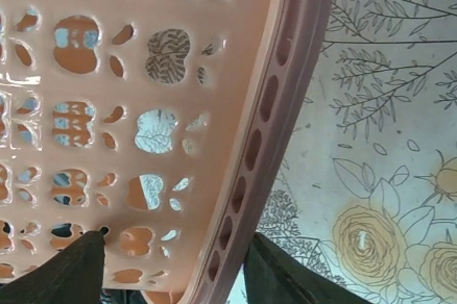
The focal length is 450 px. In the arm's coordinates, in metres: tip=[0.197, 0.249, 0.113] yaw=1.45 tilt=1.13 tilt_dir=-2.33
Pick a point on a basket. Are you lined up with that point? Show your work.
Basket: pixel (9, 92)
Spot straight below the gripper: (173, 241)
Error right in the image ≈ -0.004 m
Error up in the image ≈ 0.051 m
Image right, in the arm's axes = (cos(yaw), sin(yaw)) = (cos(1.45), sin(1.45)) = (0.121, 0.993)
Image up, in the arm's axes = (-sin(yaw), cos(yaw)) = (-0.993, 0.121)
Move = error right * image right + error up * image up = -0.004 * (0.121, 0.993) + 0.051 * (-0.993, 0.121) = (-0.051, 0.002) m
Target = tip + move = (0.197, 0.249) + (-0.051, 0.002) = (0.146, 0.251) m
Distance to move = sqrt((-0.051)^2 + 0.002^2) = 0.051 m
Lined up (within 0.02 m)? 0.051 >= 0.02, so no
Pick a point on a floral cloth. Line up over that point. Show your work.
Floral cloth: pixel (439, 206)
Spot straight below the gripper: (173, 241)
Error right in the image ≈ 0.025 m
Error up in the image ≈ 0.000 m
Image right, in the arm's axes = (cos(yaw), sin(yaw)) = (cos(1.45), sin(1.45)) = (0.121, 0.993)
Image up, in the arm's axes = (-sin(yaw), cos(yaw)) = (-0.993, 0.121)
Move = error right * image right + error up * image up = 0.025 * (0.121, 0.993) + 0.000 * (-0.993, 0.121) = (0.003, 0.025) m
Target = tip + move = (0.197, 0.249) + (0.003, 0.025) = (0.200, 0.274) m
Distance to move = sqrt(0.003^2 + 0.025^2) = 0.025 m
Already lined up (within 0.02 m)? 0.025 >= 0.02, so no
